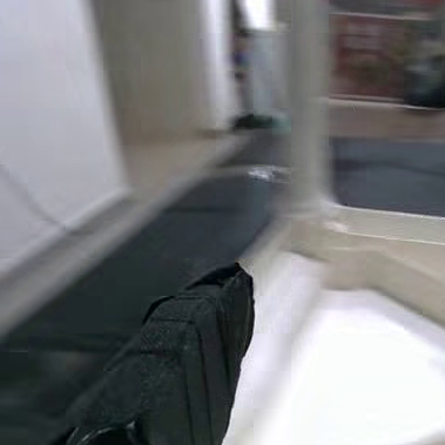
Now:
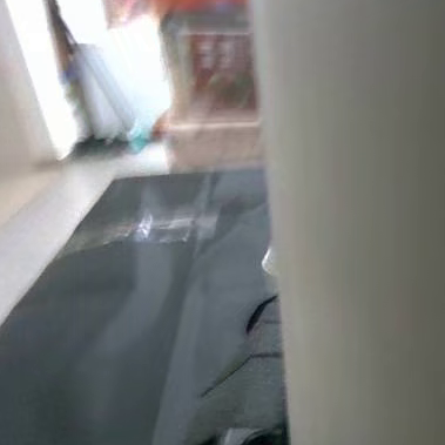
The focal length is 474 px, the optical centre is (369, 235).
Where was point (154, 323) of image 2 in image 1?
[255, 239]
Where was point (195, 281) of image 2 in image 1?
hidden
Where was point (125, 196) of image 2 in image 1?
[257, 145]
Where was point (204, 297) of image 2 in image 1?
hidden
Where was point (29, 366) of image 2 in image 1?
[155, 250]
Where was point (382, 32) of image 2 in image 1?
out of view
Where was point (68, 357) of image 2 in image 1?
[184, 249]
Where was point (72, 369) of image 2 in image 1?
[184, 258]
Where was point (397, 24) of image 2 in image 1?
out of view
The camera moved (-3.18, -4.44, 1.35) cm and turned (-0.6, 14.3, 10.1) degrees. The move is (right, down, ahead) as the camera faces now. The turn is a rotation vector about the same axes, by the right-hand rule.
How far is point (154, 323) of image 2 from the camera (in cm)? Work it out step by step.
In image 1: (255, 239)
Lens distortion: small
Without the rotation = (255, 239) rotated by (0.6, -14.3, -10.1) degrees = (122, 267)
Disparity in y = 267 - 323 = -56 px
Pixels from centre = 267 - 235 = 32 px
Depth = (focal length * move down - pixels from centre * move ahead) / disparity = (474 * (-4.44) - 32 * 1.35) / (-56) = (-2104.56 - 43.2) / (-56) = -2147.76 / (-56) = 38.4 cm
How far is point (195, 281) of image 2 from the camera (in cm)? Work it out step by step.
In image 1: hidden, so can't triangulate
Estimated depth ~ 43.6 cm
